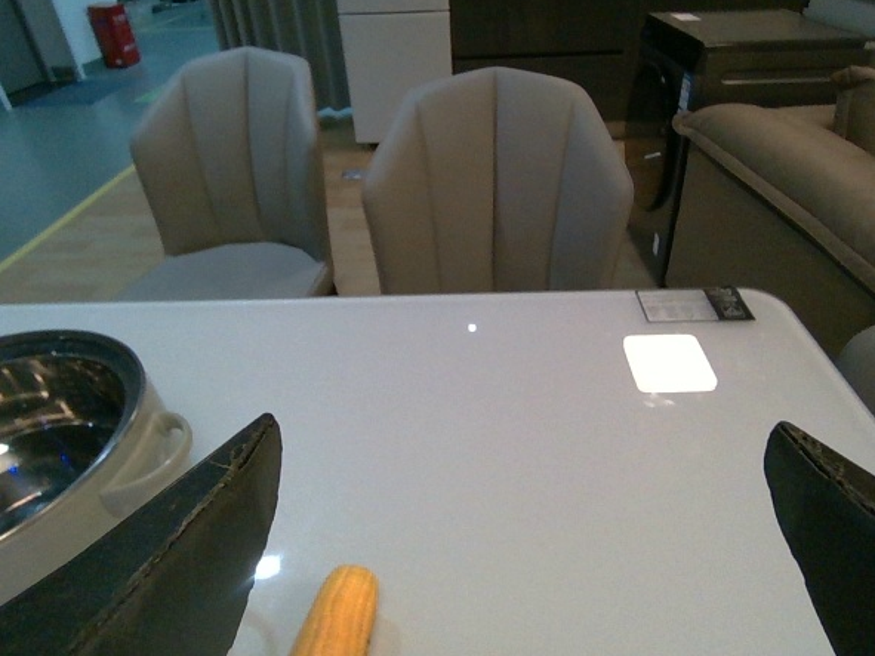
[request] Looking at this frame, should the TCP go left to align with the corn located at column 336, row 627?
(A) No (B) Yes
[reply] B
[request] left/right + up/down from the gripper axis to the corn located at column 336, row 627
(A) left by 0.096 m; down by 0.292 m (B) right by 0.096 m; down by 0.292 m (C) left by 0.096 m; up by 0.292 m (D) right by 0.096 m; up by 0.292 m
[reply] A
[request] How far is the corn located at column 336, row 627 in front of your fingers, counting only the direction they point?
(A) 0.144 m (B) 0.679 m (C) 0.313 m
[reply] A
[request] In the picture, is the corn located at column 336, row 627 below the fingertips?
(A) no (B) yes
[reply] B
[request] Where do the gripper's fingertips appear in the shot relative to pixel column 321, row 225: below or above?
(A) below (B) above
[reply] A
